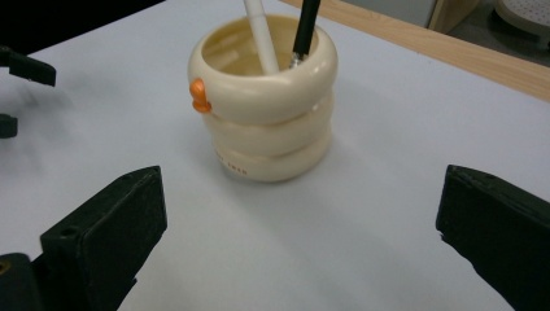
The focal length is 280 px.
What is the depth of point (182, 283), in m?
0.188
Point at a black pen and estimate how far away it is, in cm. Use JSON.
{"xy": [304, 43], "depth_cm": 18.0}
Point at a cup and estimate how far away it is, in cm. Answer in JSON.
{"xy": [266, 113], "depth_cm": 16.7}
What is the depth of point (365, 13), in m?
0.445
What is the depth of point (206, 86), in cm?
16.9
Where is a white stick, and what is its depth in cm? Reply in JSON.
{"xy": [260, 31], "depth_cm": 19.9}
